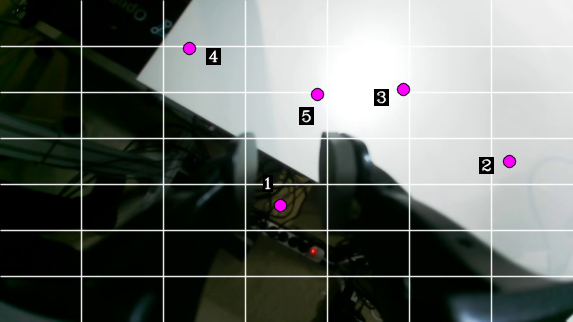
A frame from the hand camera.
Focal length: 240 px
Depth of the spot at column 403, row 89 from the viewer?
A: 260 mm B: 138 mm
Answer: A
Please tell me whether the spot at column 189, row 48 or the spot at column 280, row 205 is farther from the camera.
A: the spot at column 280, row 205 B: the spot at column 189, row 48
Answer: A
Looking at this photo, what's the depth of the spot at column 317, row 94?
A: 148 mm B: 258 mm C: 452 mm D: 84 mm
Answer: B
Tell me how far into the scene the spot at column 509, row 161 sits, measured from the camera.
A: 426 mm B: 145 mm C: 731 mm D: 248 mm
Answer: D
